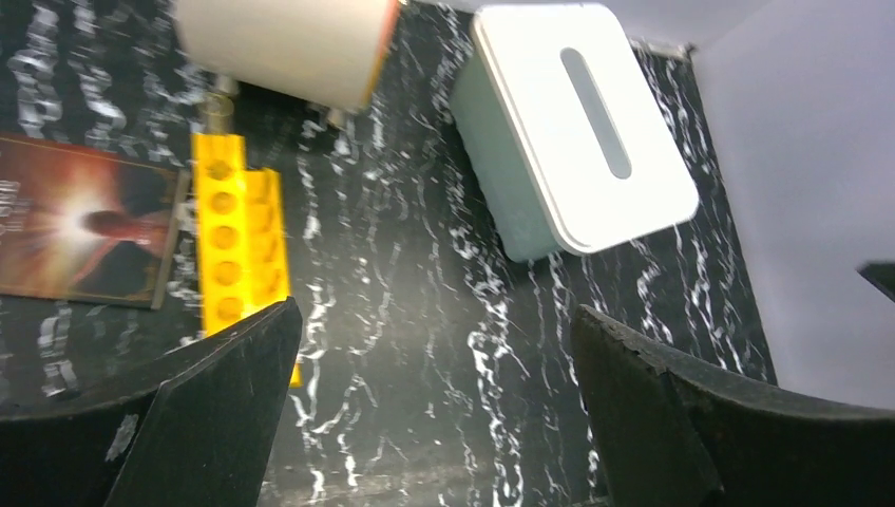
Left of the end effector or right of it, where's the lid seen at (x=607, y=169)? right
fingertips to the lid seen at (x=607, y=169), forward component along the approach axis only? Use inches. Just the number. 12.0
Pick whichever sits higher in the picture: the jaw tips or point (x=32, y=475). the jaw tips
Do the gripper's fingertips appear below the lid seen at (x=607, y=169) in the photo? yes
